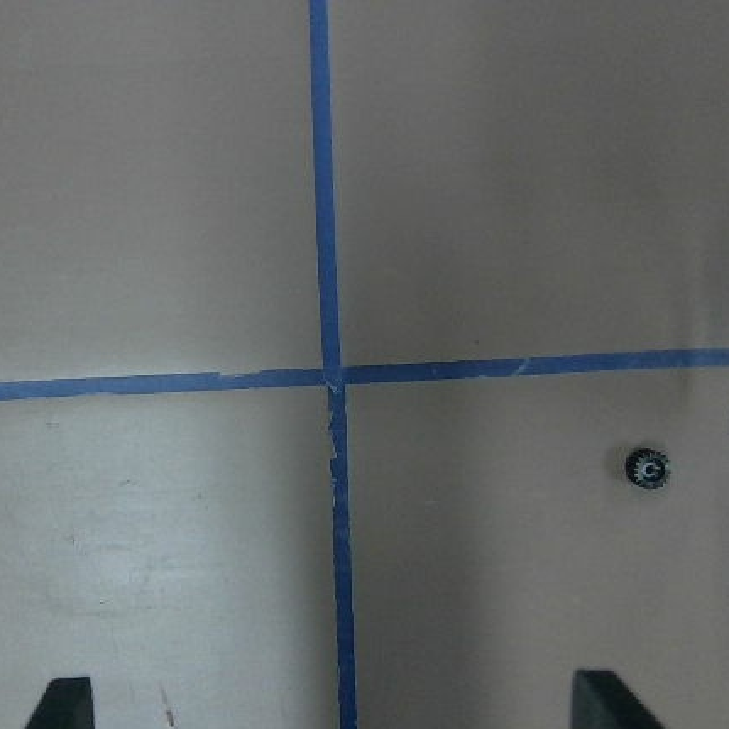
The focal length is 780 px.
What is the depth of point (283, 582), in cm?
44.6
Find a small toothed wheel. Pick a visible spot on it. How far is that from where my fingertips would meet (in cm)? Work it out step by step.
Where the fingertips would meet: pixel (327, 690), depth ≈ 16.0 cm
Small toothed wheel: pixel (646, 465), depth ≈ 43.3 cm
Forward = object depth − fingertip depth = 43.3 − 16.0 = 27.3 cm
Right of the fingertips ≈ 19.7 cm
Down from the fingertips ≈ -2.6 cm
Total distance = √(forward² + right² + down²) = √(27.3² + 19.7² + (-2.6)²) = 33.8 cm
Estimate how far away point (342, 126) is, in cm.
42.0
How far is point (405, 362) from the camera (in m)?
0.433
